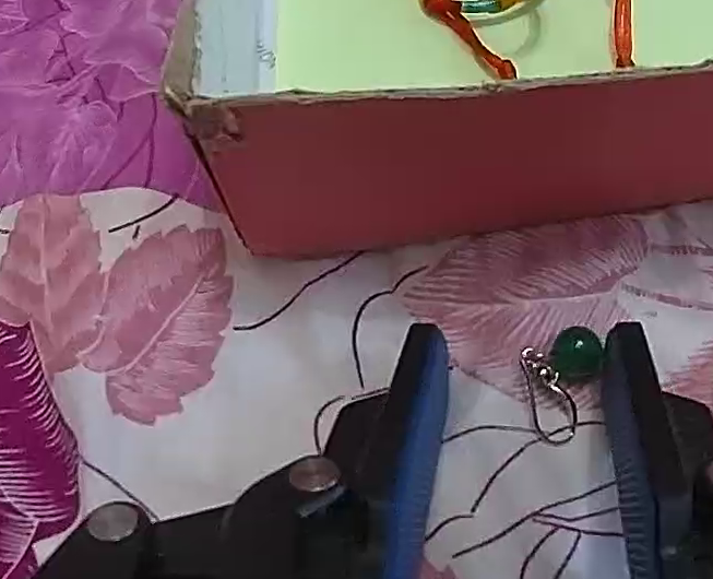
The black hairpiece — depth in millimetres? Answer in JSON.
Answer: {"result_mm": null}
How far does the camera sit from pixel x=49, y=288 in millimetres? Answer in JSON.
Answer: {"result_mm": 133}
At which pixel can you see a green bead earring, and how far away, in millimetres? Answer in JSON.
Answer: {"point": [569, 361], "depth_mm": 117}
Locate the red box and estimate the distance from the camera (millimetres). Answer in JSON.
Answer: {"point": [586, 153], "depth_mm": 107}
